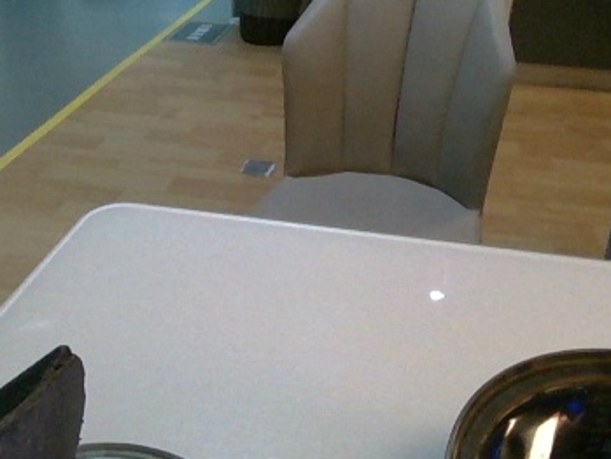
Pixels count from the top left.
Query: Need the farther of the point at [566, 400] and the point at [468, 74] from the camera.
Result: The point at [468, 74].
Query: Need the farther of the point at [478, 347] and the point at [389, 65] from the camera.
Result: The point at [389, 65].
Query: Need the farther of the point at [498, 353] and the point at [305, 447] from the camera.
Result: The point at [498, 353].
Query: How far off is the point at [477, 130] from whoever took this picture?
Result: Roughly 1.341 m.
